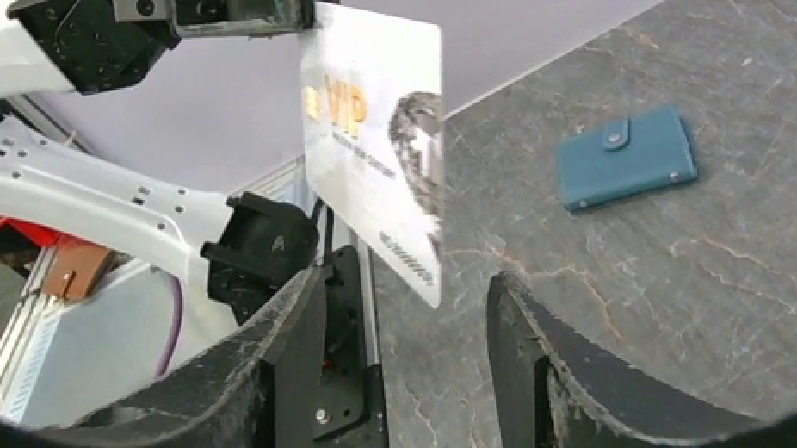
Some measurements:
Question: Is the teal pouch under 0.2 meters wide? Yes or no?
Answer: yes

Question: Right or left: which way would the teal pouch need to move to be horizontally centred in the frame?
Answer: left

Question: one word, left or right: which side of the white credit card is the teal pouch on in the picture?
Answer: right

